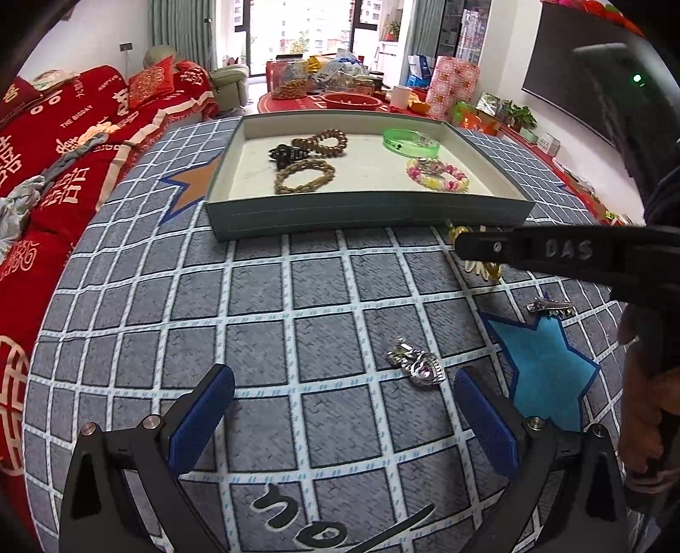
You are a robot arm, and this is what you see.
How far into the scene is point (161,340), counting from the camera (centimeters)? 12.6 centimeters
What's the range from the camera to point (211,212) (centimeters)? 15.1 centimeters
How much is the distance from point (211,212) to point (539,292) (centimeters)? 25.5 centimeters
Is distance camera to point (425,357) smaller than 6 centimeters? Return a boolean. false
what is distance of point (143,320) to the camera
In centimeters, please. 13.2 centimeters
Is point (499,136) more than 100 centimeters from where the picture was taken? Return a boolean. true
